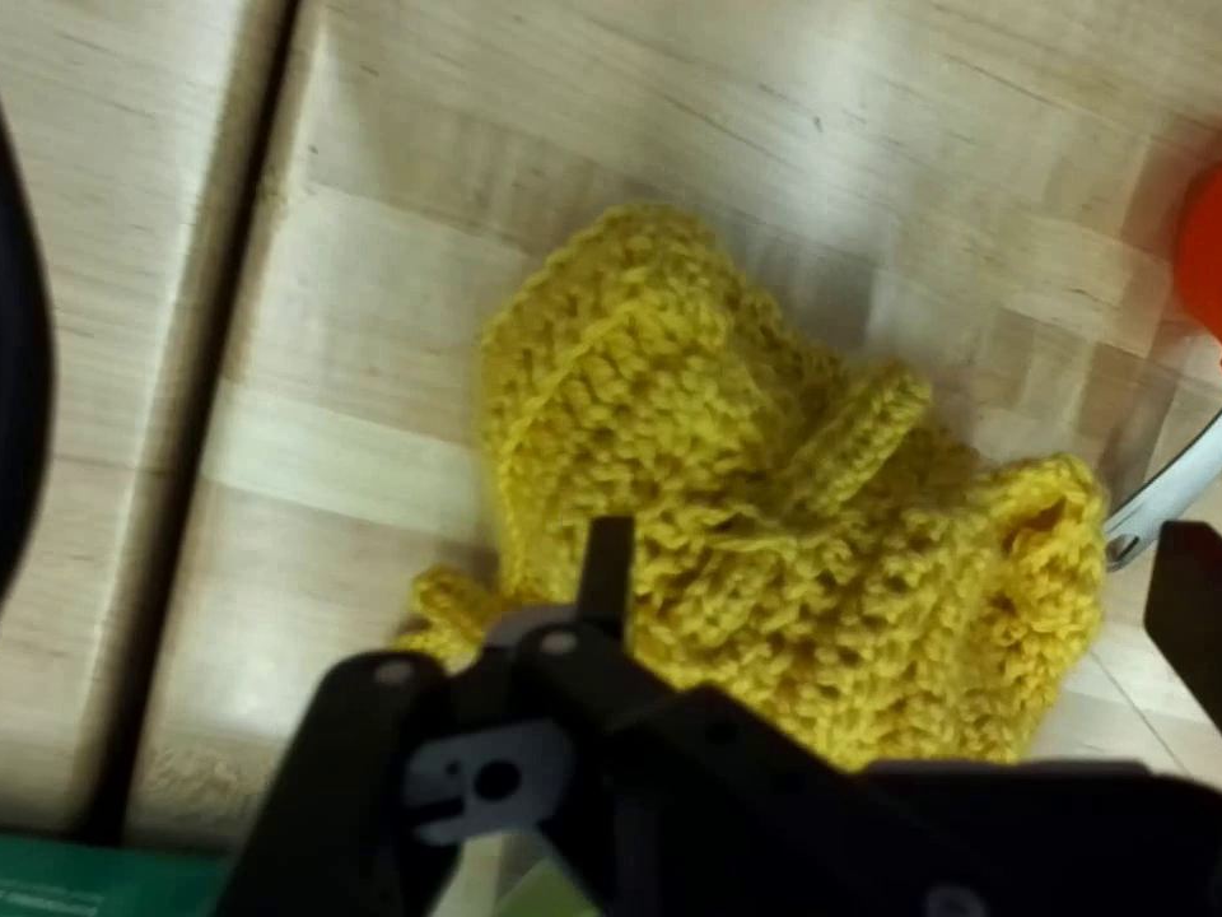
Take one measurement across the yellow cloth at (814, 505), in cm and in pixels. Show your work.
Actual size ≈ 14.5 cm
Edges: (483, 413), (1097, 585)
Size in pixels = √((1097 − 483)² + (585 − 413)²) = 638 px
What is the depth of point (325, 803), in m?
0.087
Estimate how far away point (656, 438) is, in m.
0.193
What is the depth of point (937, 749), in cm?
19.9
